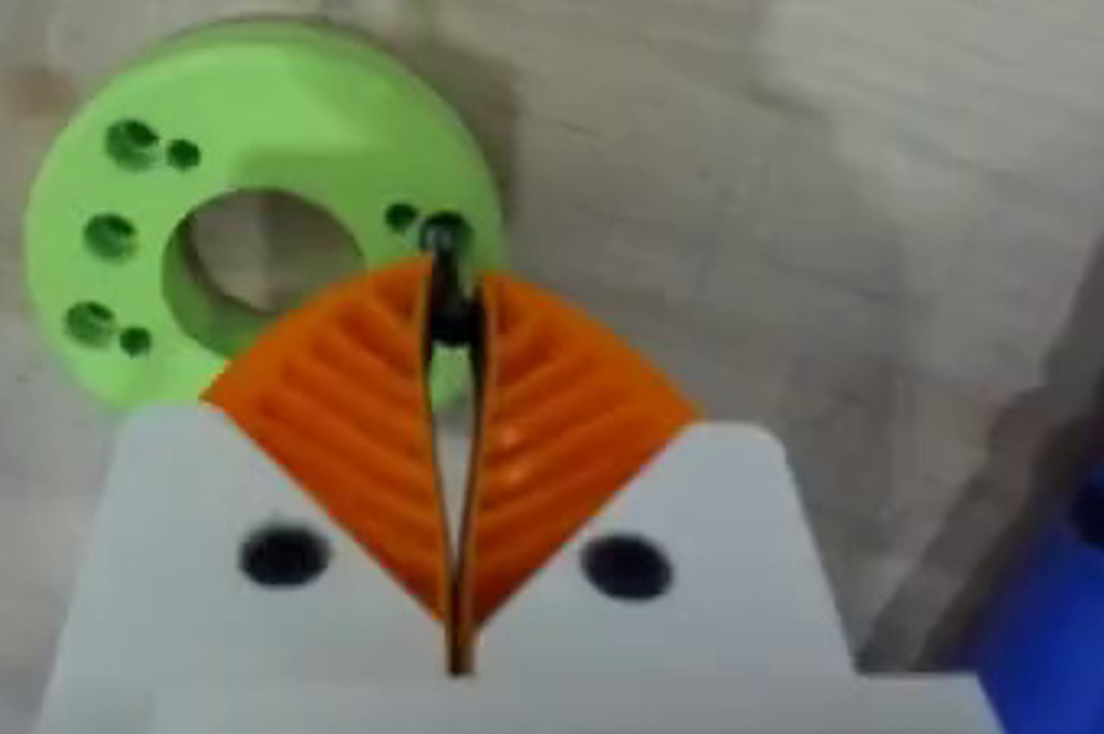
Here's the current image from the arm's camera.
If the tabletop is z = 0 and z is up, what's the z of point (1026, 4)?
Point (1026, 4) is 0.000 metres above the tabletop.
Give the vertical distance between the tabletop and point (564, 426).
Measured up from the tabletop, point (564, 426) is at 0.110 metres.
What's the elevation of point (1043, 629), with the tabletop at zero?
Measured up from the tabletop, point (1043, 629) is at 0.029 metres.
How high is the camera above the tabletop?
The camera is 0.213 metres above the tabletop.
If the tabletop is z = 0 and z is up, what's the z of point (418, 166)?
Relative to the tabletop, the height of point (418, 166) is 0.019 metres.
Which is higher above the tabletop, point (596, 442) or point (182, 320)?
The one that's higher is point (596, 442).
